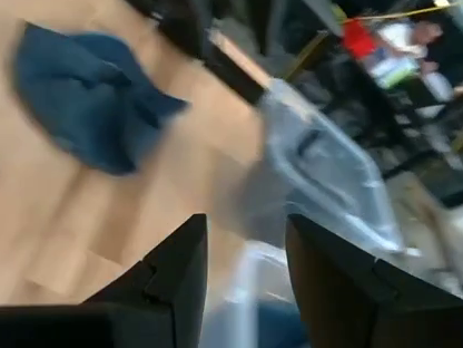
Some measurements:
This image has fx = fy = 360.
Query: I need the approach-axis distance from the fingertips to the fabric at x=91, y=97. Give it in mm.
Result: 317 mm
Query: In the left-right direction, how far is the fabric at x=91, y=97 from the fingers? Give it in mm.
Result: Left 157 mm
